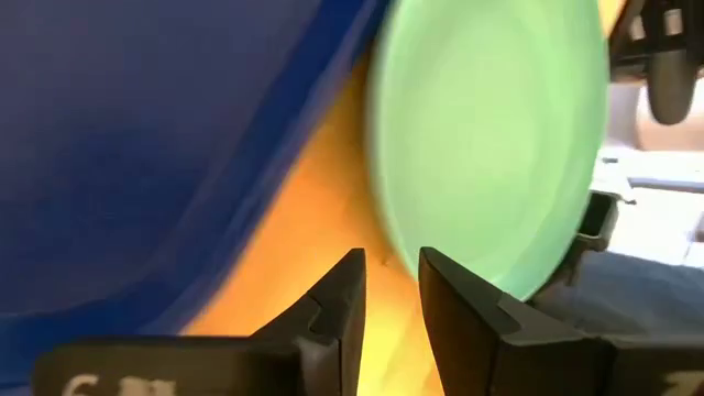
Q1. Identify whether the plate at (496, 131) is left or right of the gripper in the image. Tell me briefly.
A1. Looks like right.

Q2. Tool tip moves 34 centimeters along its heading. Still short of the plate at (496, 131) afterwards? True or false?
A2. false

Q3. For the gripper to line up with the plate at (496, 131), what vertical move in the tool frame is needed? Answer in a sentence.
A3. Nudge it 1.3 centimeters up.

